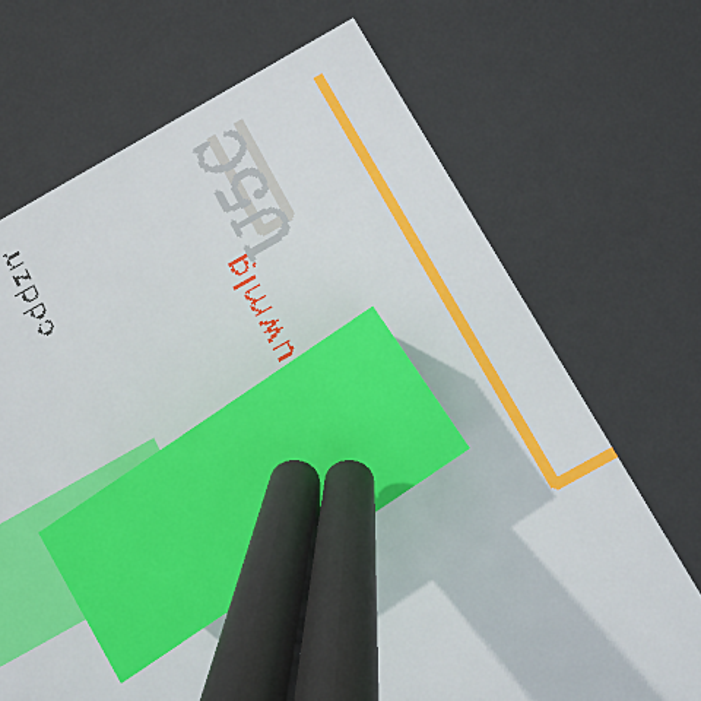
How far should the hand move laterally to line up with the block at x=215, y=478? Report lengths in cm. left 2.9
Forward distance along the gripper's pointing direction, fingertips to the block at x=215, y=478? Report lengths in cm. 1.6
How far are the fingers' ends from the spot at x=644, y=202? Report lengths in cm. 14.7
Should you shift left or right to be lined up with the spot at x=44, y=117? left
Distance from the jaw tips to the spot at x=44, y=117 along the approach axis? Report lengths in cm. 12.1
